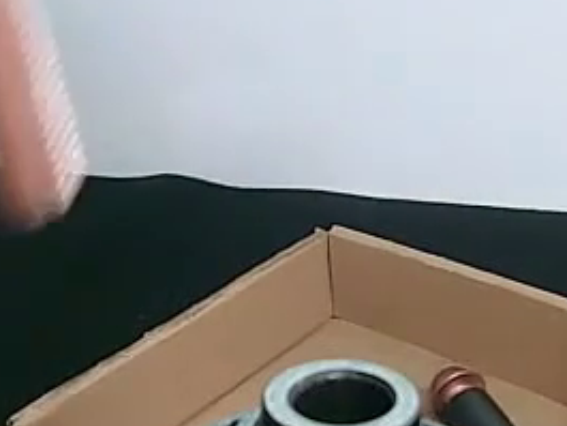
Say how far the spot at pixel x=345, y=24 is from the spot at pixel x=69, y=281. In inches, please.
7.8
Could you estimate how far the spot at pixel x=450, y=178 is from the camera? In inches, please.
21.6
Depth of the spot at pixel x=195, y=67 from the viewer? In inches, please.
22.6
